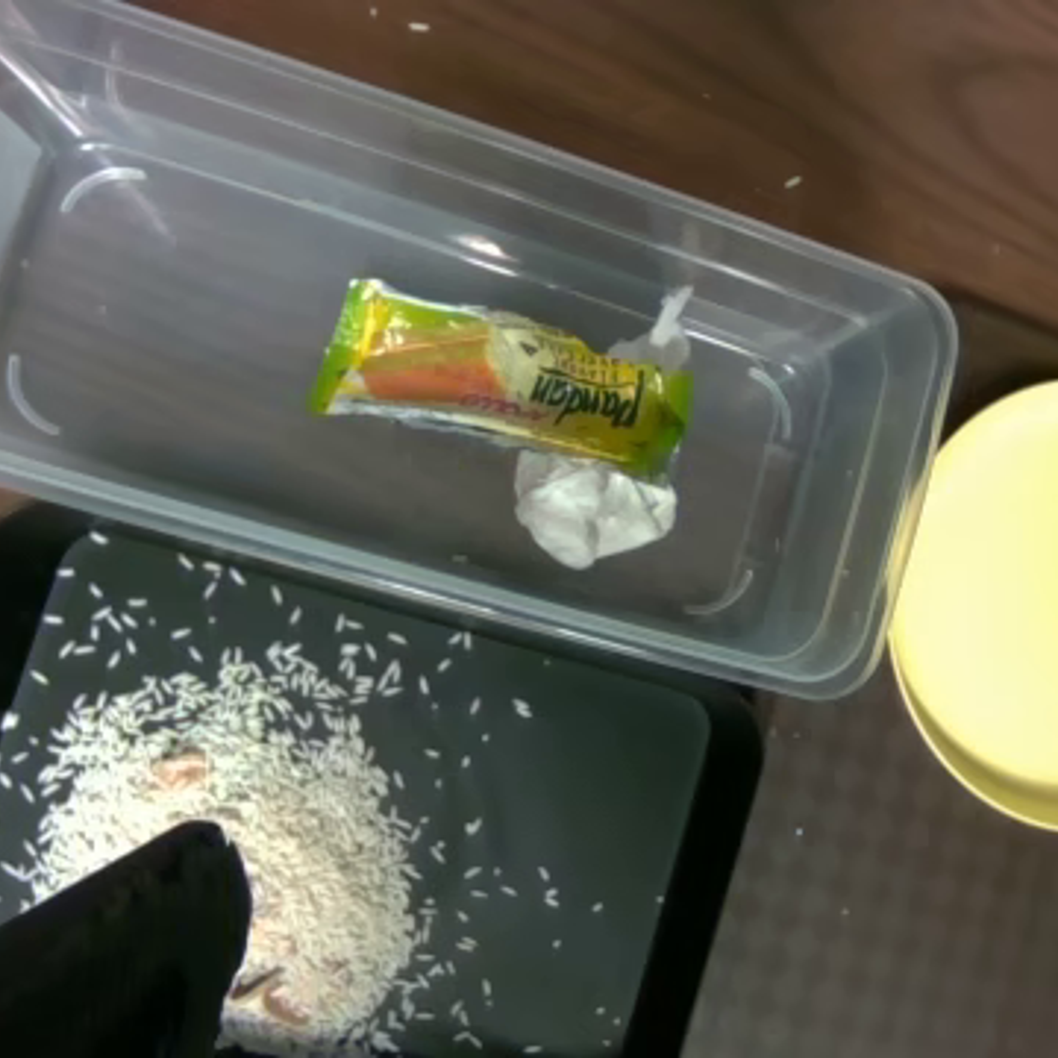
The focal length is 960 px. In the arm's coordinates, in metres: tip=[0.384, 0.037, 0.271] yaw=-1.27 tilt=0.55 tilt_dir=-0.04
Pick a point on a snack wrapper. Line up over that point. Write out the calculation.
Snack wrapper: pixel (465, 368)
Where the gripper would land: (503, 662)
Gap right in the image ≈ -0.017 m
Gap up in the image ≈ 0.106 m
Image right, in the arm's axes = (cos(yaw), sin(yaw)) = (cos(-1.27), sin(-1.27)) = (0.296, -0.955)
Image up, in the arm's axes = (-sin(yaw), cos(yaw)) = (0.955, 0.296)
Move = gap right * image right + gap up * image up = -0.017 * (0.296, -0.955) + 0.106 * (0.955, 0.296) = (0.096, 0.048) m
Target = tip + move = (0.384, 0.037) + (0.096, 0.048) = (0.480, 0.085) m
Distance to move = sqrt(0.096^2 + 0.048^2) = 0.107 m
Already lined up (within 0.02 m)? 0.107 >= 0.02, so no
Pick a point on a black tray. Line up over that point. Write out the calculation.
Black tray: pixel (624, 774)
Where the gripper would land: (503, 662)
Gap right in the image ≈ 0.048 m
Gap up in the image ≈ -0.044 m
Image right, in the arm's axes = (cos(yaw), sin(yaw)) = (cos(-1.27), sin(-1.27)) = (0.296, -0.955)
Image up, in the arm's axes = (-sin(yaw), cos(yaw)) = (0.955, 0.296)
Move = gap right * image right + gap up * image up = 0.048 * (0.296, -0.955) + (-0.044) * (0.955, 0.296) = (-0.028, -0.059) m
Target = tip + move = (0.384, 0.037) + (-0.028, -0.059) = (0.356, -0.022) m
Distance to move = sqrt((-0.028)^2 + (-0.059)^2) = 0.065 m
Already lined up (within 0.02 m)? 0.065 >= 0.02, so no
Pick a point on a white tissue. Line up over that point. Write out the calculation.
White tissue: pixel (592, 512)
Where the gripper would land: (503, 662)
Gap right in the image ≈ 0.028 m
Gap up in the image ≈ 0.056 m
Image right, in the arm's axes = (cos(yaw), sin(yaw)) = (cos(-1.27), sin(-1.27)) = (0.296, -0.955)
Image up, in the arm's axes = (-sin(yaw), cos(yaw)) = (0.955, 0.296)
Move = gap right * image right + gap up * image up = 0.028 * (0.296, -0.955) + 0.056 * (0.955, 0.296) = (0.062, -0.010) m
Target = tip + move = (0.384, 0.037) + (0.062, -0.010) = (0.446, 0.027) m
Distance to move = sqrt(0.062^2 + (-0.010)^2) = 0.063 m
Already lined up (within 0.02 m)? 0.063 >= 0.02, so no
